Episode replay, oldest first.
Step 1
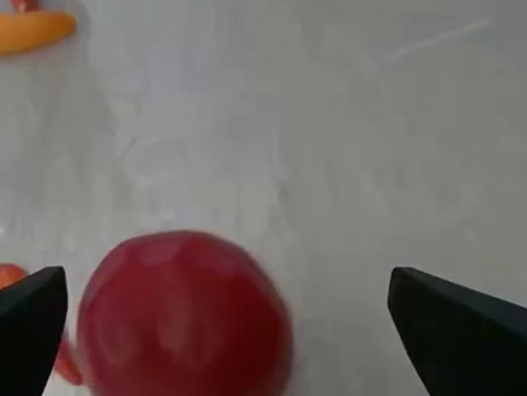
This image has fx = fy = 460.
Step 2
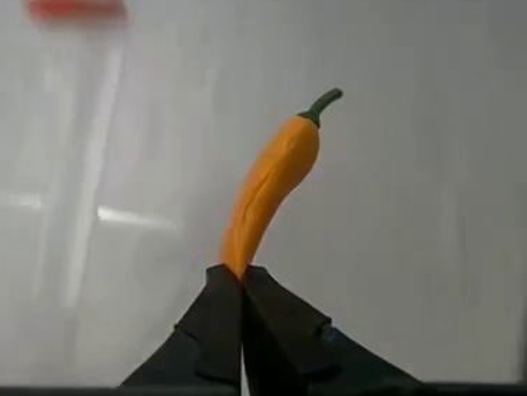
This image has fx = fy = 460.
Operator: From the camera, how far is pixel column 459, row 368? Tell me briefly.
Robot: The depth is 28.1 cm.
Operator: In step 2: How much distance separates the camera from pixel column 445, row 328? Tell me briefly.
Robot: It's about 28.1 cm away.
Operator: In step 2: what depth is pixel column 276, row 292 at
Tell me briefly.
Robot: Approximately 9.0 cm.
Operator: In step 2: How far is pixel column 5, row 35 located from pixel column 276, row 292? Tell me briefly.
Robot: Somewhere around 25.5 cm.
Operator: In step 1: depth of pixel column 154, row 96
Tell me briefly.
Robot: That's 21.0 cm.
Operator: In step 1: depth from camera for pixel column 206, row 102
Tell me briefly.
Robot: Its depth is about 20.9 cm.
